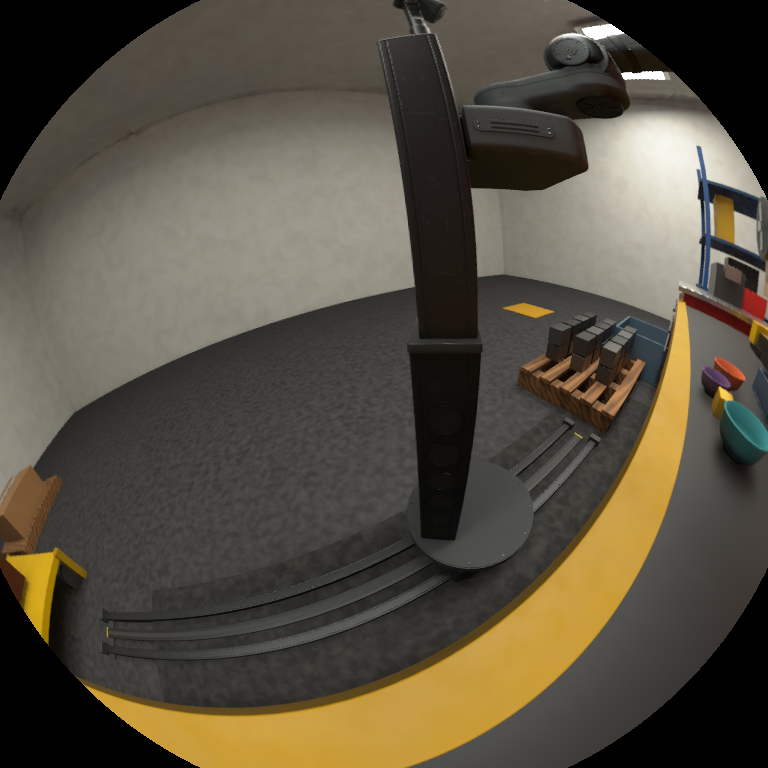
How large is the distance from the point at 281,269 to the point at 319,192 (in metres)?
1.67

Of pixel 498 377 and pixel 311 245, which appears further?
pixel 311 245

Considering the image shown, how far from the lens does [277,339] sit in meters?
3.45

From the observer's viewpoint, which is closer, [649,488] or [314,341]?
[649,488]

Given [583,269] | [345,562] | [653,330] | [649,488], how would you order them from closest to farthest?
[649,488] → [345,562] → [653,330] → [583,269]

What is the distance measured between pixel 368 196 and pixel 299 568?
5631 mm

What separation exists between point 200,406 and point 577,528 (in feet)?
9.69

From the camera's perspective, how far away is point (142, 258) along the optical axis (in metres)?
2.71

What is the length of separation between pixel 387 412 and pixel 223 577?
1354 millimetres

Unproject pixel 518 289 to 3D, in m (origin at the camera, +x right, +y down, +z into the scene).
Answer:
(2.826, -1.985, 4.633)

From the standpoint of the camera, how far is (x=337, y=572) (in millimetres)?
769

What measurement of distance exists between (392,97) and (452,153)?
123 millimetres

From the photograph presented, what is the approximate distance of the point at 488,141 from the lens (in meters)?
0.21

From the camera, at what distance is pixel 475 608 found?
59.5 centimetres

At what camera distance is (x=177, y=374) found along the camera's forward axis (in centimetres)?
300.6

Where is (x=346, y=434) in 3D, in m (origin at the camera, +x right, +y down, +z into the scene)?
(-0.228, 0.307, 1.530)

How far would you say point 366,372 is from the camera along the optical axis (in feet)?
7.20

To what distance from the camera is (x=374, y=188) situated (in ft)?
13.63

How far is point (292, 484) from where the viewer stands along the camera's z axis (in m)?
1.22

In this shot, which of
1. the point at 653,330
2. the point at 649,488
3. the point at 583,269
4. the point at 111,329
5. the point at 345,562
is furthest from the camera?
the point at 583,269

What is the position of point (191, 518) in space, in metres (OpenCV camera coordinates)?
(-1.066, 0.745, 1.001)

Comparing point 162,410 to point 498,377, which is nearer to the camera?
point 498,377

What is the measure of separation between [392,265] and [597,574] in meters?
5.67
